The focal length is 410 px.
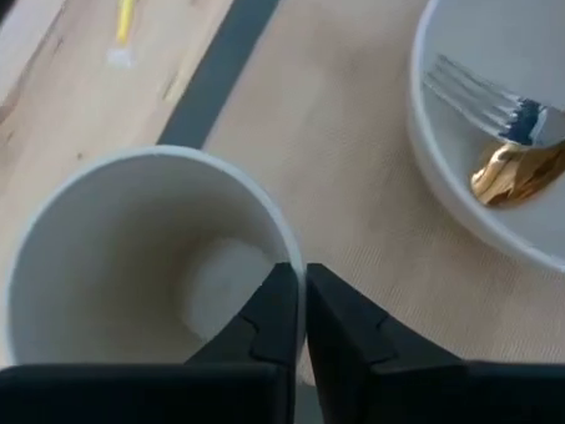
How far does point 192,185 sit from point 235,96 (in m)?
0.123

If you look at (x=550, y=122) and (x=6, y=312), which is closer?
(x=6, y=312)

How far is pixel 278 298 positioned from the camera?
82mm

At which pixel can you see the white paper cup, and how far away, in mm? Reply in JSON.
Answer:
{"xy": [131, 267], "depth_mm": 151}

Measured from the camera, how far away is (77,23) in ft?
0.819

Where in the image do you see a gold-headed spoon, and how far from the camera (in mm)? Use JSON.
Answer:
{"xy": [518, 172], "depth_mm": 200}

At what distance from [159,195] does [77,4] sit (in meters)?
0.198

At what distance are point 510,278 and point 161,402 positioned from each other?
0.709 ft

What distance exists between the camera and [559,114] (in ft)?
0.633

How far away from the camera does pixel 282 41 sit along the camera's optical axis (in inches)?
9.52

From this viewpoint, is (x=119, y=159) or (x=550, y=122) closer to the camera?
(x=119, y=159)

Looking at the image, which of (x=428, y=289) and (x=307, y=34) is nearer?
(x=428, y=289)

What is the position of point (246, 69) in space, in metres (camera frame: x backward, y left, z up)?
(-0.239, 0.022, 0.085)

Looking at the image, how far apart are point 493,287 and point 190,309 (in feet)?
0.498

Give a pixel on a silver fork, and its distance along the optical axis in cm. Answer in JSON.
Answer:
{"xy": [474, 96], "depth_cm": 20.4}

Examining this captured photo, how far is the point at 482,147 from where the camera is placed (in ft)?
0.720

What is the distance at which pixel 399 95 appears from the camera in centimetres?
23.2

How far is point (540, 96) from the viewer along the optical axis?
0.752 ft

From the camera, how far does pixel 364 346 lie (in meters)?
0.064

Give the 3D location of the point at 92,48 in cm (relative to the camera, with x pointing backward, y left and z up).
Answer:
(-24.5, 11.8, 10.2)
